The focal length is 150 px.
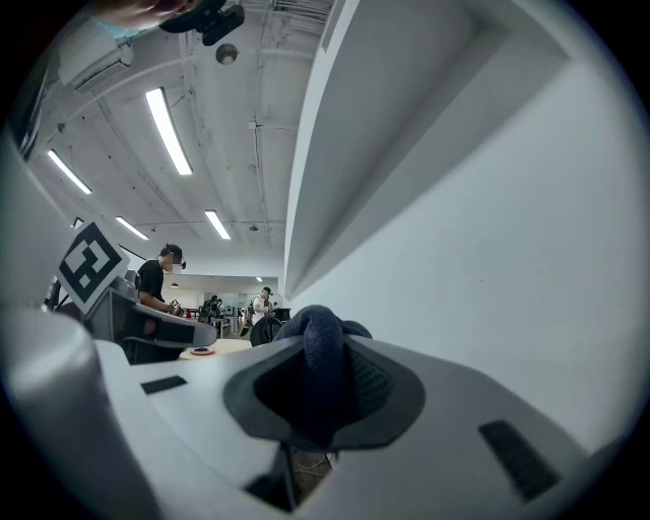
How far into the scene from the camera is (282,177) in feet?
6.962

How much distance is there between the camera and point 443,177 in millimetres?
172

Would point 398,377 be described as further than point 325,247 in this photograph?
No

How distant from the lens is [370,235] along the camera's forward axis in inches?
14.51

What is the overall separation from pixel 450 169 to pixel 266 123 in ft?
6.595

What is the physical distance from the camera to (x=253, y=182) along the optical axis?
230.5cm

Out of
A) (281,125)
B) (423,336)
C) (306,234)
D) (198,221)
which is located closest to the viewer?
(423,336)

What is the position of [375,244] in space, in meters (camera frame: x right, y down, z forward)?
(0.109, -0.037, 0.348)

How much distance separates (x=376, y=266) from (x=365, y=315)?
138 millimetres

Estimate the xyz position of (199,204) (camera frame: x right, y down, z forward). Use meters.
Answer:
(-2.748, -1.181, 2.596)

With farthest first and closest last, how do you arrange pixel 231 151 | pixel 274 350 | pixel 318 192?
1. pixel 231 151
2. pixel 318 192
3. pixel 274 350

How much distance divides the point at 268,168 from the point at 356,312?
2.293m

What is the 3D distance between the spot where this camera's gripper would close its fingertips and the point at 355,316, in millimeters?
358

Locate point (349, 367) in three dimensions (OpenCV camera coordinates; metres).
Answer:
(0.013, 0.064, 0.080)

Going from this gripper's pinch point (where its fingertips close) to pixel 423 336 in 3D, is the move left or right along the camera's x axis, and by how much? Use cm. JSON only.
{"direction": "right", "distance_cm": 15.6}

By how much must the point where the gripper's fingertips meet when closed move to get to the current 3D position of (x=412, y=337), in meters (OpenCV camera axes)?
(0.151, 0.079, 0.119)

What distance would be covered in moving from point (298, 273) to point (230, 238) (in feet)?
10.046

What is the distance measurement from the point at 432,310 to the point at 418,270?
65mm

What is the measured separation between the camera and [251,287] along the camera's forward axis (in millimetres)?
5063

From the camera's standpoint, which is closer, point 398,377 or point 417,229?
point 398,377

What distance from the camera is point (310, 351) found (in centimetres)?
8.0

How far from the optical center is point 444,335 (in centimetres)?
17.0

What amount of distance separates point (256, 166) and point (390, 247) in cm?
254.8

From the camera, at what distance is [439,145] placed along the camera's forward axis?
6.57 inches

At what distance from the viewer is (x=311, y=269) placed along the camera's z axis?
3.501 feet

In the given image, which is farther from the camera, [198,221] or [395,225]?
[198,221]

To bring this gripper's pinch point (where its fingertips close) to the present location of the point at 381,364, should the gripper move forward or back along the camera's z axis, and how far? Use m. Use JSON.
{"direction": "back", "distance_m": 0.046}
